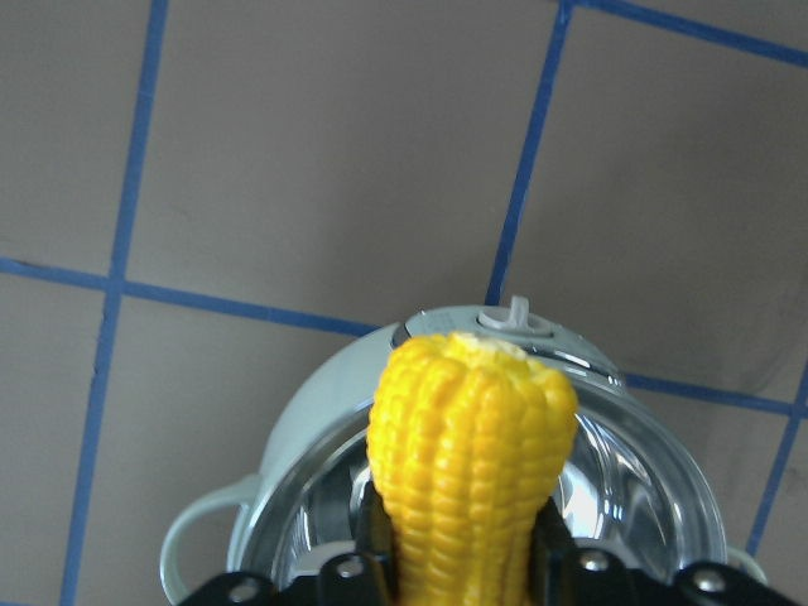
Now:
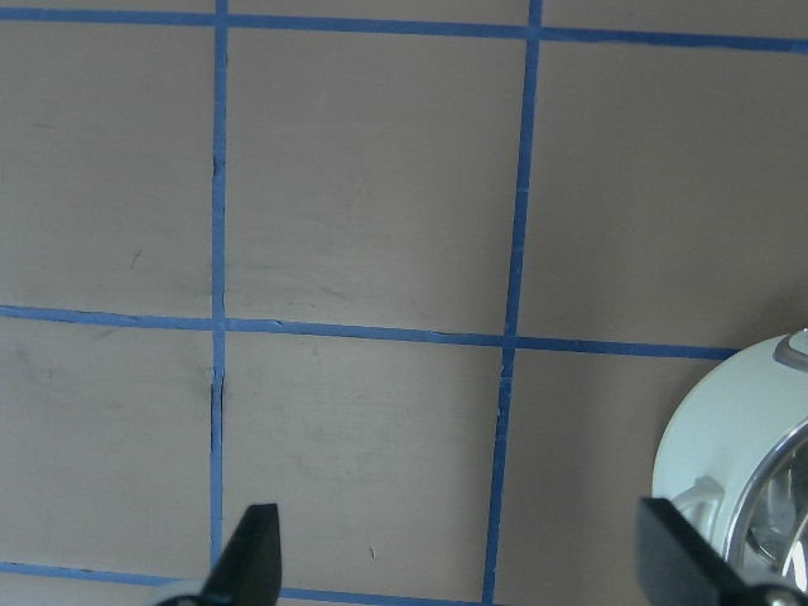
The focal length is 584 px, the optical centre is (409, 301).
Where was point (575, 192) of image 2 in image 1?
[211, 110]
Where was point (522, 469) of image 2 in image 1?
[120, 448]
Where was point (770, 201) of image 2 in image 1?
[444, 161]
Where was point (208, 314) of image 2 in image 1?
out of view
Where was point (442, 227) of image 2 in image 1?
[36, 126]
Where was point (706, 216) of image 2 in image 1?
[368, 167]
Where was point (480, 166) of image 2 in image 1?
[92, 54]
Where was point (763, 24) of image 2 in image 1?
out of view
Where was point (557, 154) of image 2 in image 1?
[192, 58]
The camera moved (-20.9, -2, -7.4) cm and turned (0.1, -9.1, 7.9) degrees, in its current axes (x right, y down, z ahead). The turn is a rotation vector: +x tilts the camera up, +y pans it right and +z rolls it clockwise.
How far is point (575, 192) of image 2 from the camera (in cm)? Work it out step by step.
Match in image 1: (211, 110)
Lens distortion: small
Corrected for the turn = (211, 110) rotated by (-0.1, 9.1, -7.9) degrees = (287, 141)
Shift in x = 287 - 575 = -288 px
Pixels from centre = 287 - 409 = -122 px
Depth = (focal length * move right - pixels from centre * move ahead) / shift = (584 * (-20.9) - (-122) * (-7.4)) / (-288) = (-12205.6 - 902.8) / (-288) = -13108.4 / (-288) = 45.5 cm
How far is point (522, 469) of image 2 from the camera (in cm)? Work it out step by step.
Match in image 1: (120, 448)
Lens distortion: small
Corrected for the turn = (120, 448) rotated by (-0.1, 9.1, -7.9) degrees = (249, 470)
Shift in x = 249 - 522 = -273 px
Pixels from centre = 249 - 409 = -160 px
Depth = (focal length * move right - pixels from centre * move ahead) / shift = (584 * (-20.9) - (-160) * (-7.4)) / (-273) = (-12205.6 - 1184) / (-273) = -13389.6 / (-273) = 49.0 cm
